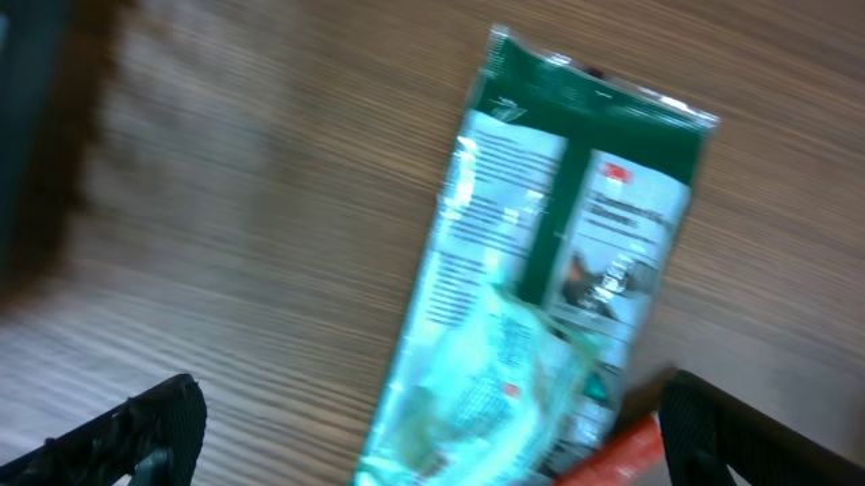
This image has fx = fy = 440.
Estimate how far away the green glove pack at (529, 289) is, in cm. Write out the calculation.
Actual size ≈ 12.3 cm
Opposite edges: (424, 254), (640, 326)
Size in the image = √((640 - 424)² + (326 - 254)²) = 228 px
Depth = focal length · actual size / size in the image = 440 · 12.3 / 228 = 23.7 cm
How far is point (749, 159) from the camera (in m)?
0.254
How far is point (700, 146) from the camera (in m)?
0.249
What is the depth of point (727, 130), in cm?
25.3
